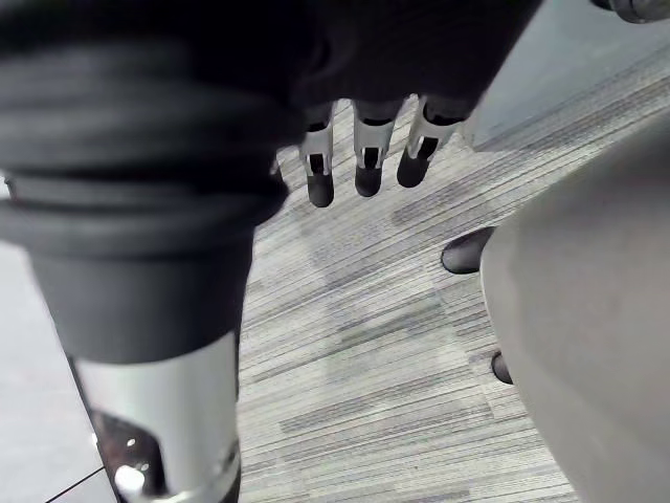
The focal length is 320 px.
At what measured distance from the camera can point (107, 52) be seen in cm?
4.0

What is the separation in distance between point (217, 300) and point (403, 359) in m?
0.672

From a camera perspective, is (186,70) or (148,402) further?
(148,402)

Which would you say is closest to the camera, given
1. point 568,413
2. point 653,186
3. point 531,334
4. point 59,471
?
point 653,186

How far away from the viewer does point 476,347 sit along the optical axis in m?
0.627

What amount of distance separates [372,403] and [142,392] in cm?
71.4

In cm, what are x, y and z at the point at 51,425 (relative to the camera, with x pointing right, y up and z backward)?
(-73.7, -43.7, -84.9)

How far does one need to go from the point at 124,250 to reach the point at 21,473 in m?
1.115

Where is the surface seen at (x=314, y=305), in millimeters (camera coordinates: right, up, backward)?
(-26, -99, -753)

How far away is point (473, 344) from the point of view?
0.628 metres

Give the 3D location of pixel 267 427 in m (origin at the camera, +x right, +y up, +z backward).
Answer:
(-0.146, -0.413, -0.805)

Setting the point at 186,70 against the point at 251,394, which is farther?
the point at 251,394

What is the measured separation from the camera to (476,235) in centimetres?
61.7

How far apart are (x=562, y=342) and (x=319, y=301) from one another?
0.650 metres

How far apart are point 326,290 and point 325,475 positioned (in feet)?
1.420

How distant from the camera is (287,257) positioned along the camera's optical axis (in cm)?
77.9

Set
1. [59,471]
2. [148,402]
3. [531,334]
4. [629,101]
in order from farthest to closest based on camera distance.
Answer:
1. [59,471]
2. [629,101]
3. [531,334]
4. [148,402]

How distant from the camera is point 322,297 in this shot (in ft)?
2.443

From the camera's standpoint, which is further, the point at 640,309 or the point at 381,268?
the point at 381,268

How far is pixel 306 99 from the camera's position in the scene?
5.8 centimetres

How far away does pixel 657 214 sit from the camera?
0.078m

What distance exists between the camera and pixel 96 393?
0.065 metres

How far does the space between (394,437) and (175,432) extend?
727mm
